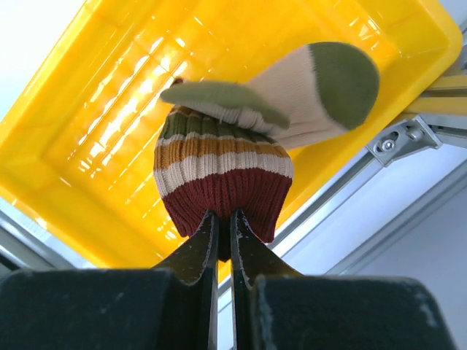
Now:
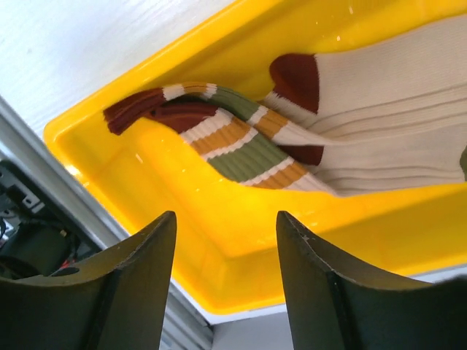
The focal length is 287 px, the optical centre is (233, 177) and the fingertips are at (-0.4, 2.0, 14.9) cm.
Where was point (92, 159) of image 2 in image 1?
[22, 184]
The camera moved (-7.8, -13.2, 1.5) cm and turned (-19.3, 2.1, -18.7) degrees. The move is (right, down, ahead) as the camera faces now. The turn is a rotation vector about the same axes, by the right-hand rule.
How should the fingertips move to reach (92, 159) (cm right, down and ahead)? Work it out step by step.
In image 1: (22, 184)
Lens distortion: small
Corrected for the turn = (22, 184) rotated by (19.3, -2.1, 18.7) degrees = (11, 4)
Disparity in y = 4 − 159 = -155 px
Pixels from centre = 4 − 177 = -173 px
Depth = (focal length × move down − pixels from centre × move ahead) / disparity = (287 × (-13.2) − (-173) × 1.5) / (-155) = (-3788.4 − (-259.5)) / (-155) = -3528.9 / (-155) = 22.8 cm
Right of the camera = (x − centre x) × depth / focal length = (92 − 233) × 22.8 / 287 = -11.2 cm
Down from the camera = (y − centre y) × depth / focal length = (159 − 177) × 22.8 / 287 = -1.4 cm
Offset = (right, down, depth) − fingertips = (-11.2, -1.4, 22.8) − (-0.4, 2.0, 14.9) = (-10.8, -3.4, 7.9) cm
Would the fingertips close on that exact spot? no
